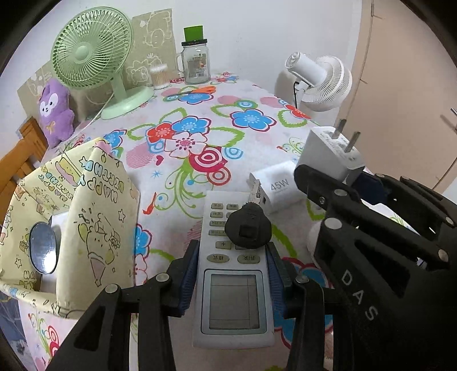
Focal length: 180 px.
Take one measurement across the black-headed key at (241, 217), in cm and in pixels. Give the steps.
Real size ≈ 2.6 cm
Endpoints: (226, 222), (263, 212)
Size in pixels = √((263 - 226)² + (222 - 212)²) = 38 px
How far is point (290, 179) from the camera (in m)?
0.18
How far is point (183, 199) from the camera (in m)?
0.20
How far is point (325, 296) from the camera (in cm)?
6.2
